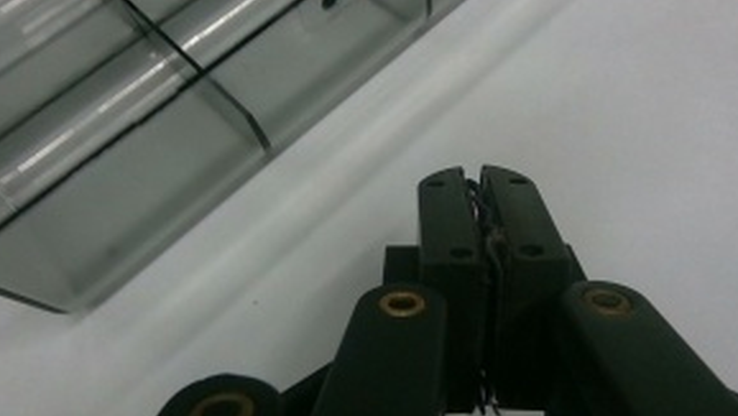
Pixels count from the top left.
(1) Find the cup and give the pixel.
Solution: I can't spot any cup.
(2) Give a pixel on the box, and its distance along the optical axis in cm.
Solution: (134, 82), 16.9 cm
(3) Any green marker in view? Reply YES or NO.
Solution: NO.
